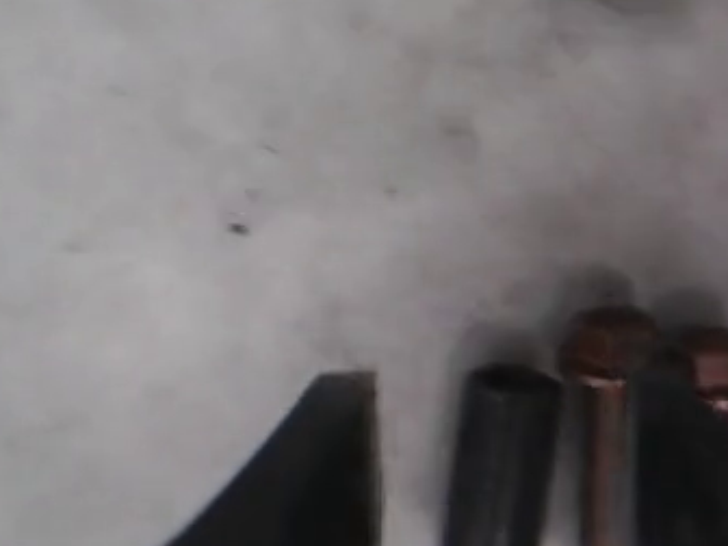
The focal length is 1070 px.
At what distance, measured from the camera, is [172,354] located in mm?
188

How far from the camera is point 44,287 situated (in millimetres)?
183

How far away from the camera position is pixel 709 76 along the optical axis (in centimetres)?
18.9

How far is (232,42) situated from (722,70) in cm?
8.8

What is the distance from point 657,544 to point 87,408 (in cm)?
11.4

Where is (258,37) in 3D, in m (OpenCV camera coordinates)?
(-0.018, -0.039, 0.180)

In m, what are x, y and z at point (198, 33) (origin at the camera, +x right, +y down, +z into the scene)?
(-0.027, -0.040, 0.178)

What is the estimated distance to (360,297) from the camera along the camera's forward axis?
0.189 meters

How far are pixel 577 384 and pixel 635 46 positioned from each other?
0.062 m

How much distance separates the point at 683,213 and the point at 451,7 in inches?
2.26

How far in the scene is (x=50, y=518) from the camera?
0.190 metres

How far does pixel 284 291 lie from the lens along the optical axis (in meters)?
0.188

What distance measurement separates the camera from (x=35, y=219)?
18.1cm

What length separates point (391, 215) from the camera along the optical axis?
187 millimetres

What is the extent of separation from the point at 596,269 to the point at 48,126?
0.097 meters

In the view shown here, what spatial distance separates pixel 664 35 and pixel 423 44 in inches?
1.75

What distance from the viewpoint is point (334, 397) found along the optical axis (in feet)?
0.360

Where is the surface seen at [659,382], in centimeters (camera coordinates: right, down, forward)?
(3.0, 1.1, 10.9)
